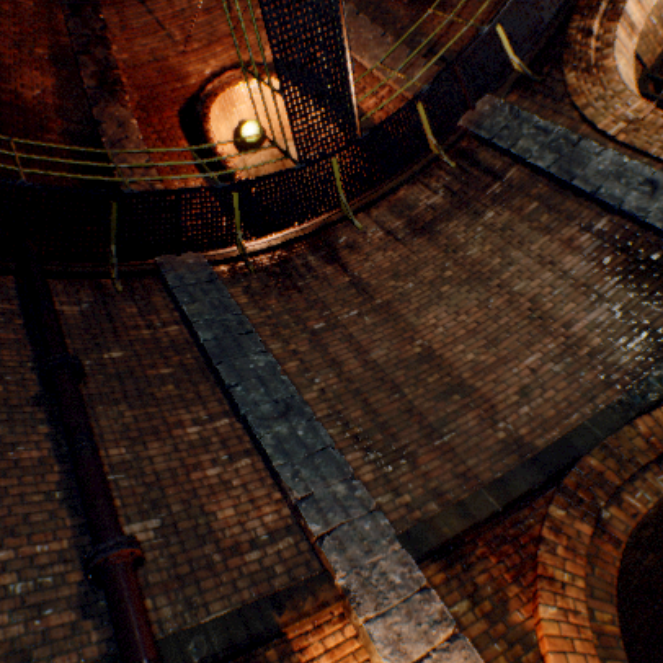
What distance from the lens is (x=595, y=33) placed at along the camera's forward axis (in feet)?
26.0

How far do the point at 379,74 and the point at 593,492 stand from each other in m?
8.07

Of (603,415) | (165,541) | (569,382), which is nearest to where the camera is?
(165,541)

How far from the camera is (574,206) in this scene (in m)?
7.18

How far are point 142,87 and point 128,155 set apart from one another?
1894mm

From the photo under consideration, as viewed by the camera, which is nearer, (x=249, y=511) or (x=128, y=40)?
(x=249, y=511)

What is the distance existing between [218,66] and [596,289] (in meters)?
8.22

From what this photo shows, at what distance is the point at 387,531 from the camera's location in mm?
4534

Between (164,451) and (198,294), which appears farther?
(198,294)

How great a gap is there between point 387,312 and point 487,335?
131 centimetres

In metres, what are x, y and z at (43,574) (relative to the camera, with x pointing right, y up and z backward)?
(-2.01, -1.69, -3.63)

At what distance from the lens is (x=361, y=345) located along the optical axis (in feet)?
21.6

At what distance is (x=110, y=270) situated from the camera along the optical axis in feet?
22.7

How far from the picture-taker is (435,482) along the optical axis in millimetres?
5175

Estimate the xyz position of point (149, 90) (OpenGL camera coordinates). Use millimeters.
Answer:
(-3414, 4516, -9776)

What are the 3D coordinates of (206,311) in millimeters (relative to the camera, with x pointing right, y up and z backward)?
(-1564, 255, -6529)

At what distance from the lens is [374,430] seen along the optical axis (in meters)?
5.62

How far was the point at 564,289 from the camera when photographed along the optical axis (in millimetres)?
6601

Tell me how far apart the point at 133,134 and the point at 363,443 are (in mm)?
6953

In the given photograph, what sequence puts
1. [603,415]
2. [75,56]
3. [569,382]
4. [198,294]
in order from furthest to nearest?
[75,56], [198,294], [569,382], [603,415]

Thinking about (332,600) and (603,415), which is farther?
(603,415)

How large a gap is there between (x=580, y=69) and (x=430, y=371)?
5.30 metres

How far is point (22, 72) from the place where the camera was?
28.8 ft
